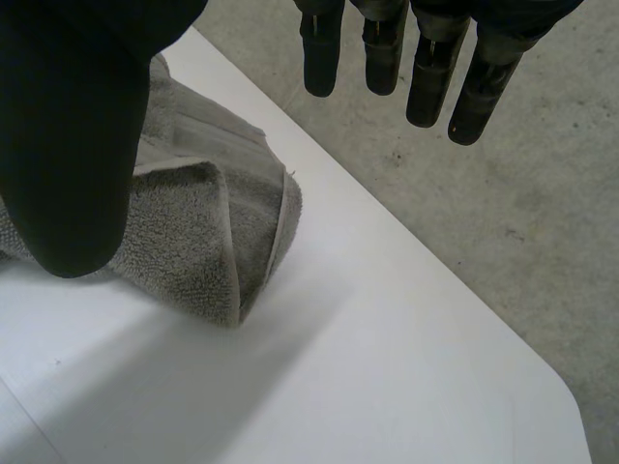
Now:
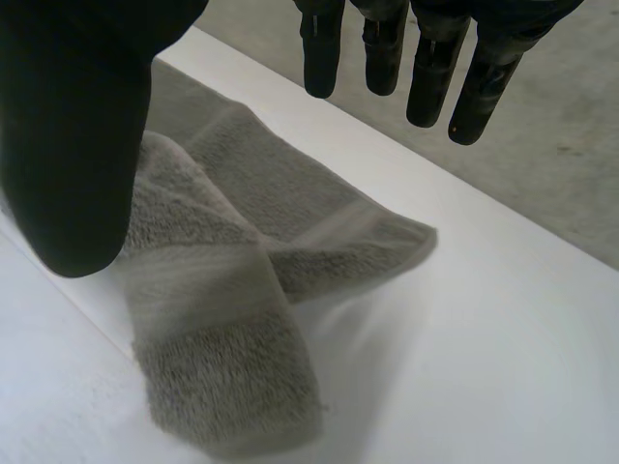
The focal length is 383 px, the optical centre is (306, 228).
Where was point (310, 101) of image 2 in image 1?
[286, 126]
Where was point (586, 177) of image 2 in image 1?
[523, 261]
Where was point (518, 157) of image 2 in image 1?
[470, 228]
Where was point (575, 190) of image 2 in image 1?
[512, 270]
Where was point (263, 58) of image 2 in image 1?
[246, 67]
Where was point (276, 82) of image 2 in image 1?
[254, 97]
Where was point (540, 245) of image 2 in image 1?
[473, 315]
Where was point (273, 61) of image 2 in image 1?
[255, 73]
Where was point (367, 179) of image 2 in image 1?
[329, 223]
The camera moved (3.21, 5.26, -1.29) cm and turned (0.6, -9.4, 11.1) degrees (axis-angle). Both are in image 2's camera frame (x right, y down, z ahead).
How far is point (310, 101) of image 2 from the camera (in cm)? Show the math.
Match in image 1: (286, 126)
Lens distortion: small
Without the rotation = (286, 126) rotated by (-0.6, 9.4, -11.1) degrees = (330, 130)
Shift in y = 130 - 101 = 29 px
Pixels from centre = 130 - 228 = -98 px
Depth = (focal length * move down - pixels from centre * move ahead) / shift = (383 * 5.26 - (-98) * (-1.29)) / 29 = (2014.58 - 126.42) / 29 = 1888.16 / 29 = 65.1 cm
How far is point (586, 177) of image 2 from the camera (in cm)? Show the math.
Match in image 1: (523, 261)
Lens distortion: small
Without the rotation = (523, 261) rotated by (-0.6, 9.4, -11.1) degrees = (618, 215)
Shift in y = 215 - 177 = 38 px
Pixels from centre = 215 - 228 = -13 px
Depth = (focal length * move down - pixels from centre * move ahead) / shift = (383 * 5.26 - (-13) * (-1.29)) / 38 = (2014.58 - 16.77) / 38 = 1997.81 / 38 = 52.6 cm
